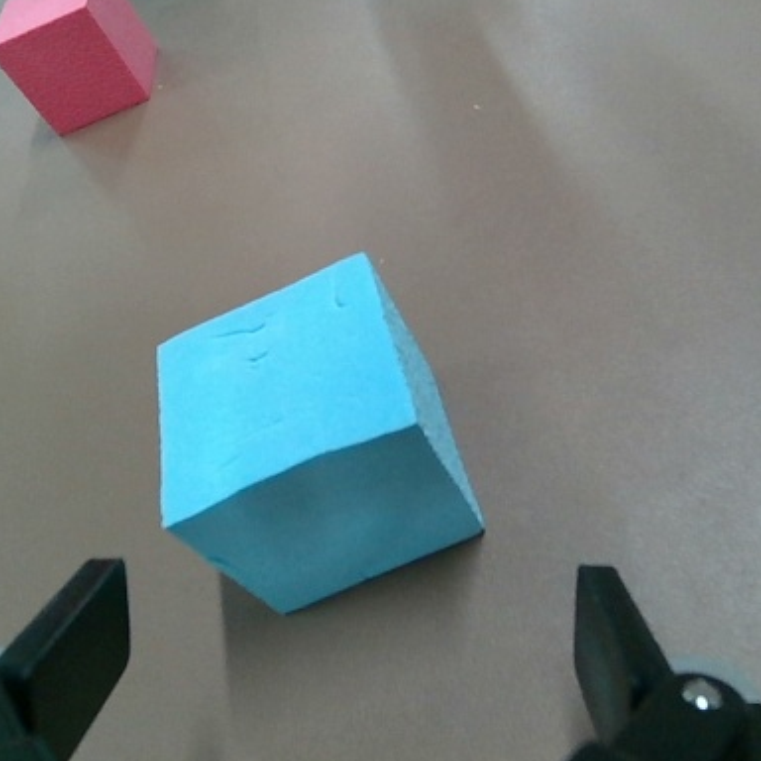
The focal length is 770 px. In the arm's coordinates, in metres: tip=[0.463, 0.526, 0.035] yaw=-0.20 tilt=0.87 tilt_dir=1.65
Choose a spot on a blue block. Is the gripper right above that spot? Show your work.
Blue block: at (314, 476)
Going straight down, the gripper lands at: (425, 643)
Error right in the image ≈ -0.010 m
Error up in the image ≈ 0.024 m
Image right, in the arm's axes = (cos(yaw), sin(yaw)) = (cos(-0.20), sin(-0.20)) = (0.980, -0.199)
Image up, in the arm's axes = (-sin(yaw), cos(yaw)) = (0.199, 0.980)
Move = error right × image right + error up × image up = -0.010 × (0.980, -0.199) + 0.024 × (0.199, 0.980) = (-0.005, 0.026) m
Goal = tip + move = (0.463, 0.526) + (-0.005, 0.026) = (0.458, 0.552) m
Distance to move = √((-0.005)² + 0.026²) = 0.026 m
Lined up (within 0.02 m)? 0.026 ≥ 0.02, so no
